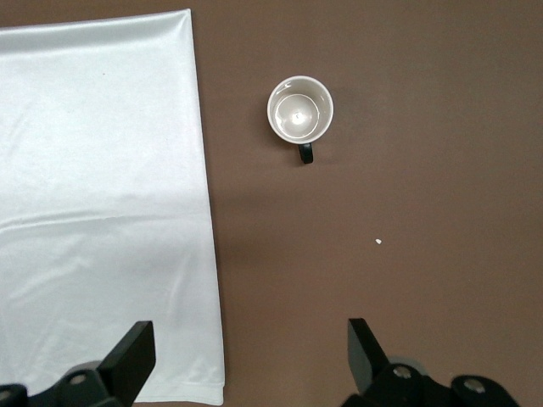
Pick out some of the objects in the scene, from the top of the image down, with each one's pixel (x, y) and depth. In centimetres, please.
white mug: [300, 108], 54.6 cm
white cloth: [105, 218], 58.9 cm

